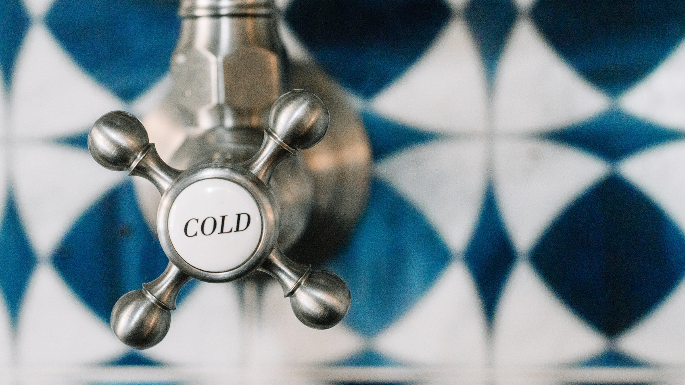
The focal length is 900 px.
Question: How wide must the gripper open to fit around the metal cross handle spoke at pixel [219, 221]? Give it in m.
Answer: 0.063

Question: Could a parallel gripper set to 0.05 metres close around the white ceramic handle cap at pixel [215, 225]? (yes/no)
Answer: yes

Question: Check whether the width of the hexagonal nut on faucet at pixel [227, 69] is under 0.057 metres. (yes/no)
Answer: yes

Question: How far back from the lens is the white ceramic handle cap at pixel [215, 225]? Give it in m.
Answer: 0.189

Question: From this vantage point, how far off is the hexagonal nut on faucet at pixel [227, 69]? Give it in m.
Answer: 0.216

